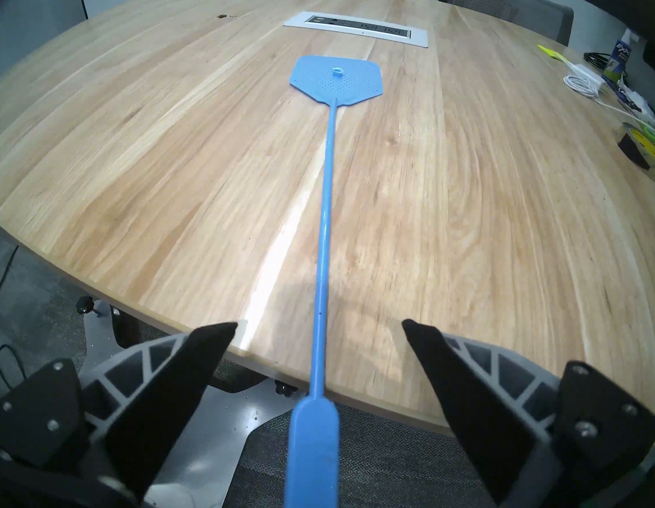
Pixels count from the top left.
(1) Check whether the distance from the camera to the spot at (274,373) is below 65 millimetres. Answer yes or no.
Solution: No.
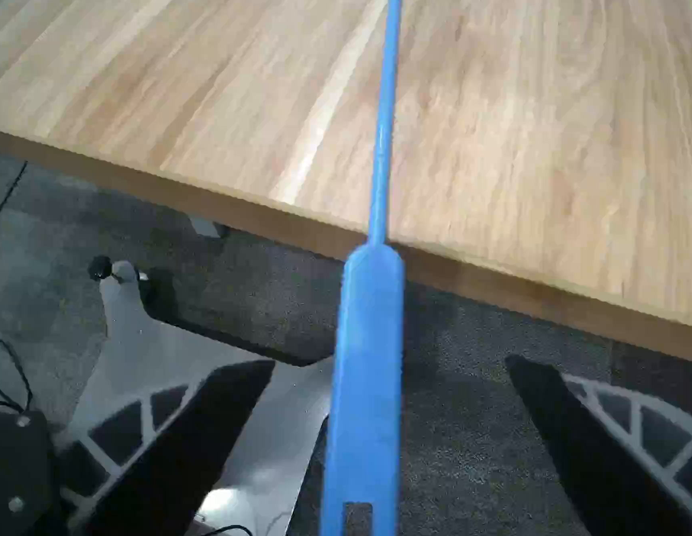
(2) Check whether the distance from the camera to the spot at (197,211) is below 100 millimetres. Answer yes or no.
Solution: No.
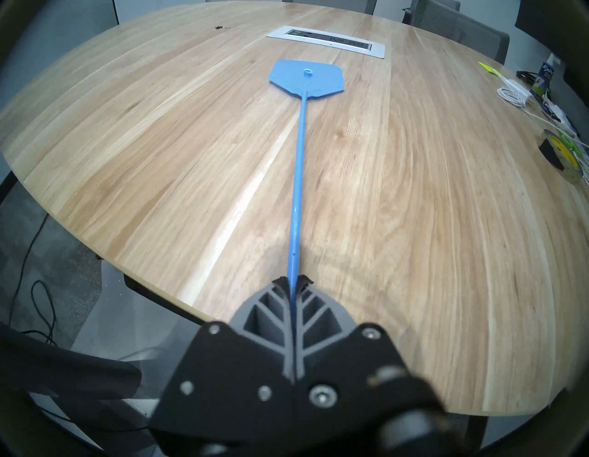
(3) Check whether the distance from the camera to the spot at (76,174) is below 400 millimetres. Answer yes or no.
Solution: Yes.
